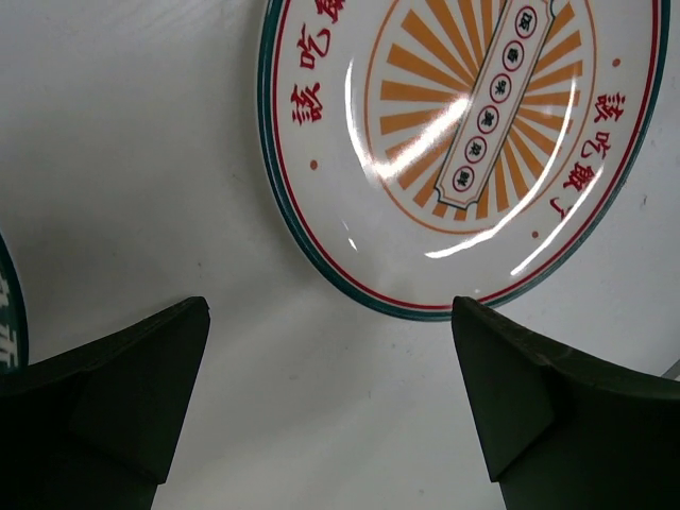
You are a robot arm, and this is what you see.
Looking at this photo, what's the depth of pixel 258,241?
15.5 cm
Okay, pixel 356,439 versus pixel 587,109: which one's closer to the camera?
pixel 587,109
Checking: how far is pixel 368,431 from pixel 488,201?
13.3 cm
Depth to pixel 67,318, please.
13.8 cm
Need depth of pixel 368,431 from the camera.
22.0 cm
